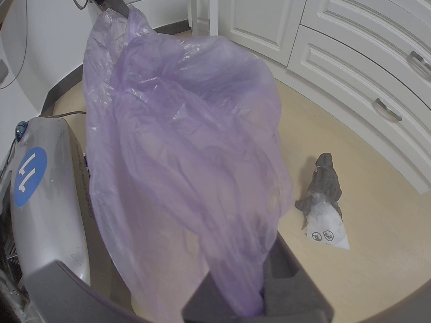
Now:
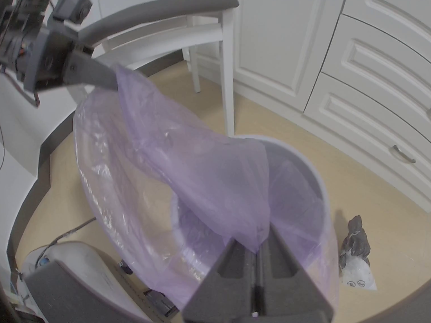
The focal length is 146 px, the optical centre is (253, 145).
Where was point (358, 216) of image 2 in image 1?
[328, 153]
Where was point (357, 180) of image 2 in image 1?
[337, 136]
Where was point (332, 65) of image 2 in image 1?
[310, 17]
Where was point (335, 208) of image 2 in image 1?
[307, 155]
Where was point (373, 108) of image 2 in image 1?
[351, 57]
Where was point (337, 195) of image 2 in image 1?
[313, 144]
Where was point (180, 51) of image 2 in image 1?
[187, 20]
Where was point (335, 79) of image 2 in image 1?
[313, 30]
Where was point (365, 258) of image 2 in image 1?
[335, 203]
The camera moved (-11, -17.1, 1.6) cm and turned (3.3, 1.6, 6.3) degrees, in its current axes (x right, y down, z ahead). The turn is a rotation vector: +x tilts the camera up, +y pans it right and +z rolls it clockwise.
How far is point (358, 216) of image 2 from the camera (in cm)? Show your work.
Match in image 1: (328, 153)
Lens distortion: too large to triangulate
Depth ~ 31.8 cm
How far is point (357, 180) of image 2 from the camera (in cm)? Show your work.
Match in image 1: (337, 136)
Lens distortion: too large to triangulate
Depth ~ 48.6 cm
